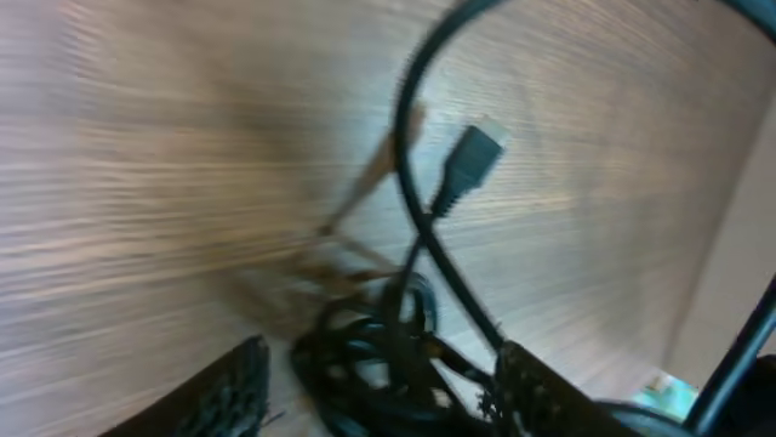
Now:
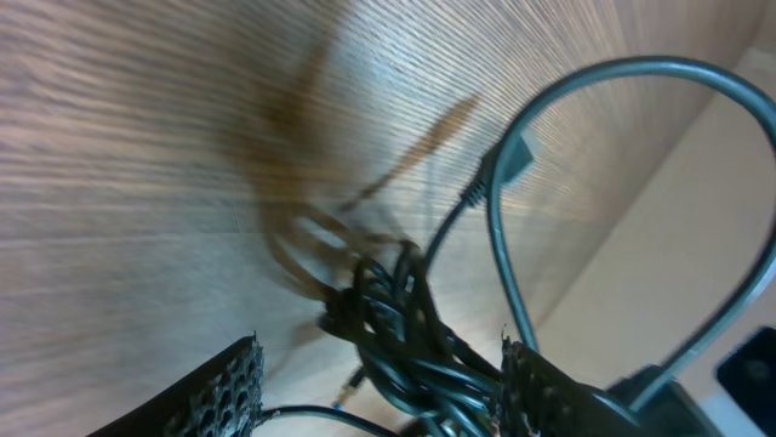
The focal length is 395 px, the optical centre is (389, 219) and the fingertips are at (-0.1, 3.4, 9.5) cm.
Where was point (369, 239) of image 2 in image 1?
[351, 278]
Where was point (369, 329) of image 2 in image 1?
[337, 373]
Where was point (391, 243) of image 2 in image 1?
[379, 277]
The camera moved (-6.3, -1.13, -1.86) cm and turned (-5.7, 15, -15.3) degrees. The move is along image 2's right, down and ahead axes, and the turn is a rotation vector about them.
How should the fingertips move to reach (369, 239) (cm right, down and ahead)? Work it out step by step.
Match in image 1: (351, 278)
Lens distortion: small
With the camera's turn undone = (351, 278) rotated by (5.7, -15, 15.3) degrees = (233, 214)
Parallax in x = 233 - 369 = -136 px
Pixels from centre = 233 - 389 = -156 px
Depth = (focal length * move right - pixels from centre * move ahead) / parallax = (395 * (-6.3) - (-156) * (-1.86)) / (-136) = (-2488.5 - 290.16) / (-136) = -2778.66 / (-136) = 20.4 cm
Right of the camera = (x - centre x) * depth / focal length = (369 - 389) * 20.4 / 395 = -1.0 cm
Down from the camera = (y - centre y) * depth / focal length = (239 - 219) * 20.4 / 395 = 1.0 cm
Offset = (right, down, depth) - fingertips = (-1.0, 1.0, 20.4) - (-0.1, 3.4, 9.5) = (-0.9, -2.4, 10.9) cm
Between the fingers? no
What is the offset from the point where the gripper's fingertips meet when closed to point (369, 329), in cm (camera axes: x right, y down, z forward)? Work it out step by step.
Match in image 1: (337, 373)
Lens distortion: small
With the camera's turn undone = (337, 373) rotated by (5.7, -15, 15.3) degrees = (193, 306)
Parallax in x = 193 - 369 = -176 px
Pixels from centre = 193 - 389 = -196 px
Depth = (focal length * move right - pixels from centre * move ahead) / parallax = (395 * (-6.3) - (-196) * (-1.86)) / (-176) = (-2488.5 - 364.56) / (-176) = -2853.06 / (-176) = 16.2 cm
Right of the camera = (x - centre x) * depth / focal length = (369 - 389) * 16.2 / 395 = -0.8 cm
Down from the camera = (y - centre y) * depth / focal length = (329 - 219) * 16.2 / 395 = 4.5 cm
Offset = (right, down, depth) - fingertips = (-0.8, 4.5, 16.2) - (-0.1, 3.4, 9.5) = (-0.7, 1.1, 6.7) cm
Between the fingers? no
